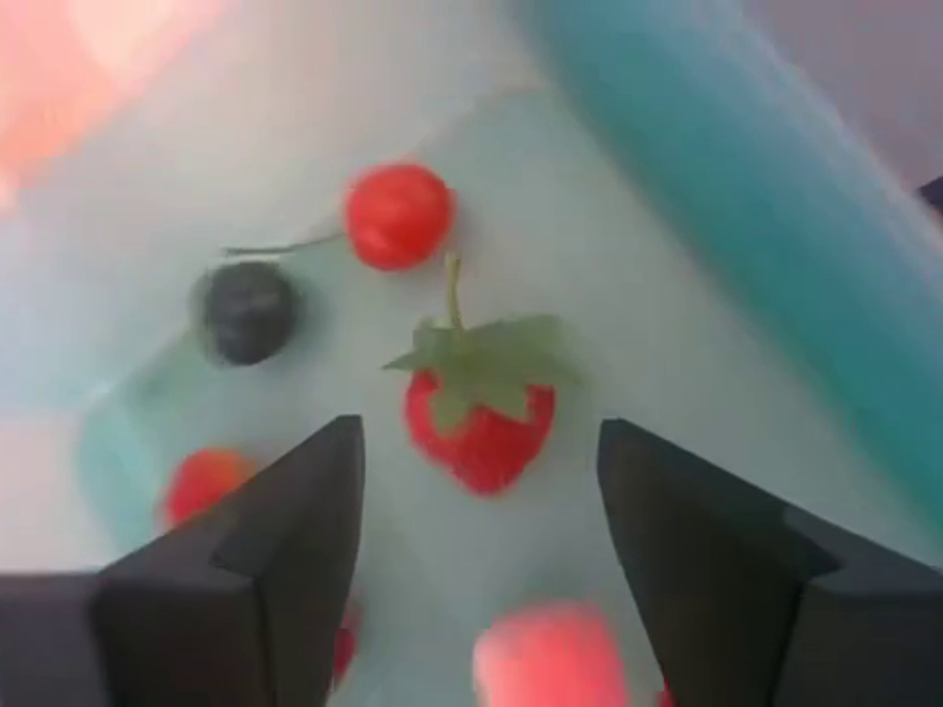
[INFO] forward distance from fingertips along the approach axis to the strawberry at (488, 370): 3.4 cm
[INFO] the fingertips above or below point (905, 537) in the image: above
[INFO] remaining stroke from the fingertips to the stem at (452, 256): 6.5 cm
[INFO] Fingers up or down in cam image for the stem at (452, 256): up
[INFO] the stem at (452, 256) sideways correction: 0.4 cm to the left
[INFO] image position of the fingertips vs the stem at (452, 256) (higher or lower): lower
